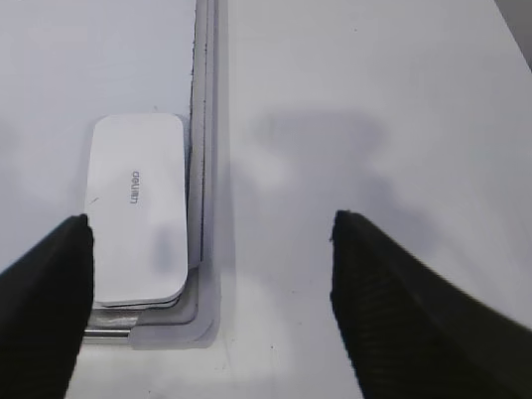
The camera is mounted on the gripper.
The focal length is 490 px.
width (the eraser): 60 millimeters.
